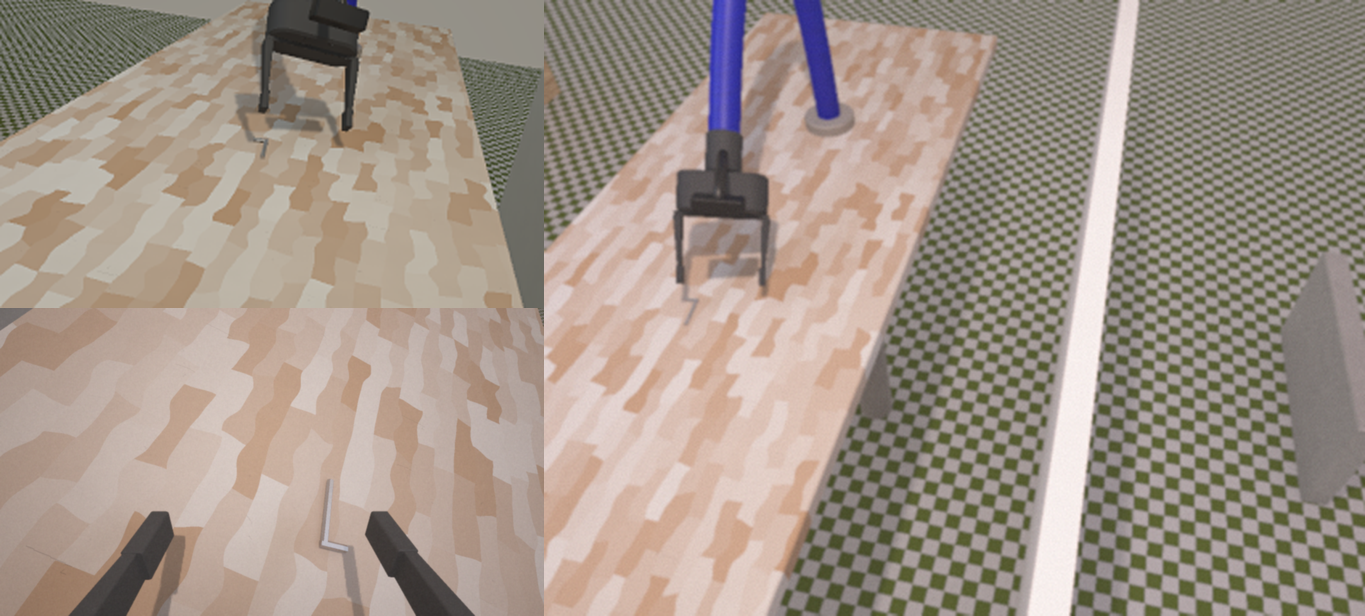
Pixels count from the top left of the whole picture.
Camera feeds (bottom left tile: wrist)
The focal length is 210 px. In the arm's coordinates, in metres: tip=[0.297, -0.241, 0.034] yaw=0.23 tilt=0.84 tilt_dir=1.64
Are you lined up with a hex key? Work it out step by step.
Hex key: at (326, 522)
Going straight down, the gripper lands at: (259, 528)
Gap right in the picture ≈ 0.046 m
Gap up in the picture ≈ 0.005 m
Picture right, in the arm's axes = (cos(yaw), sin(yaw)) = (cos(0.23), sin(0.23)) = (0.974, 0.228)
Picture up, in the arm's axes = (-sin(yaw), cos(yaw)) = (-0.228, 0.974)
Move = gap right × picture right + gap up × picture up = 0.046 × (0.974, 0.228) + 0.005 × (-0.228, 0.974) = (0.044, 0.015) m
Target = tip + move = (0.297, -0.241) + (0.044, 0.015) = (0.341, -0.226) m
Length of the move = √(0.044² + 0.015²) = 0.046 m
Lined up (within 0.02 m)? 0.046 ≥ 0.02, so no
